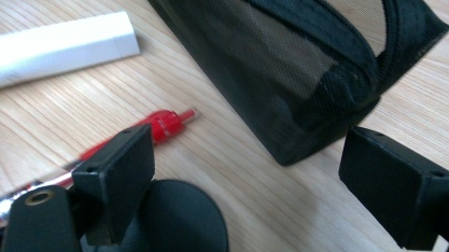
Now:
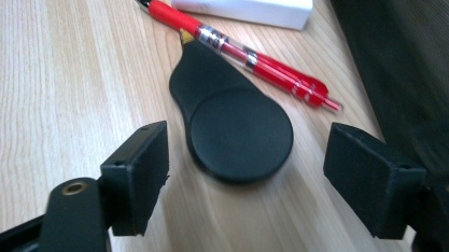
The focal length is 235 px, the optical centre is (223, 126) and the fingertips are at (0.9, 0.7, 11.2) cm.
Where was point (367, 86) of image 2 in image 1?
[219, 84]
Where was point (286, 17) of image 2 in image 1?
[115, 48]
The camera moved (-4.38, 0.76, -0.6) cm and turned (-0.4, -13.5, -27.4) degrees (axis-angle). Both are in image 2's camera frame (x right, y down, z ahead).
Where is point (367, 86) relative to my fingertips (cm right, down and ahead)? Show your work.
Same point in image 1: (219, 84)
Lens distortion: small
Without the rotation = (219, 84) rotated by (0.4, 13.5, 27.4) degrees = (294, 97)
Disparity in x = 294 - 367 = -73 px
Pixels from centre = 294 - 223 = 71 px
Depth = (focal length · move right - pixels from centre · move ahead) / disparity = (235 · (-4.38) - 71 · (-0.6)) / (-73) = (-1029.3 - (-42.6)) / (-73) = -986.7 / (-73) = 13.5 cm
Right of the camera = (x - centre x) · depth / focal length = (367 - 223) · 13.5 / 235 = 8.3 cm
Down from the camera = (y - centre y) · depth / focal length = (86 - 126) · 13.5 / 235 = -2.3 cm
Offset = (right, down, depth) - fingertips = (8.3, -2.3, 13.5) - (0.9, 0.7, 11.2) = (7.4, -3.0, 2.3) cm
If I closed now, would that point be between the fingertips? no
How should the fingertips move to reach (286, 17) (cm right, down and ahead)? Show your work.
Same point in image 1: (115, 48)
Lens distortion: small
Without the rotation = (115, 48) rotated by (0.4, 13.5, 27.4) degrees = (219, 24)
Disparity in x = 219 - 286 = -67 px
Pixels from centre = 219 - 223 = -4 px
Depth = (focal length · move right - pixels from centre · move ahead) / disparity = (235 · (-4.38) - (-4) · (-0.6)) / (-67) = (-1029.3 - 2.4) / (-67) = -1031.7 / (-67) = 15.4 cm
Right of the camera = (x - centre x) · depth / focal length = (286 - 223) · 15.4 / 235 = 4.1 cm
Down from the camera = (y - centre y) · depth / focal length = (17 - 126) · 15.4 / 235 = -7.1 cm
Offset = (right, down, depth) - fingertips = (4.1, -7.1, 15.4) - (0.9, 0.7, 11.2) = (3.2, -7.8, 4.2) cm
If I closed now, would that point be between the fingertips? no
